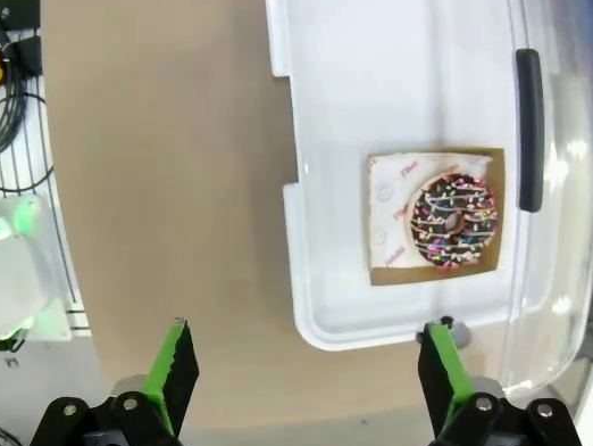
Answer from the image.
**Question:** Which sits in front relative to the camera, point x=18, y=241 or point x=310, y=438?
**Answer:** Closer: point x=18, y=241

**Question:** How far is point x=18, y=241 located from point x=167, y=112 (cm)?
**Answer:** The distance is about 34.1 centimeters.

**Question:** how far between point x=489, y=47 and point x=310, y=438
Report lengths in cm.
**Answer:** My estimate is 140.3 centimeters.

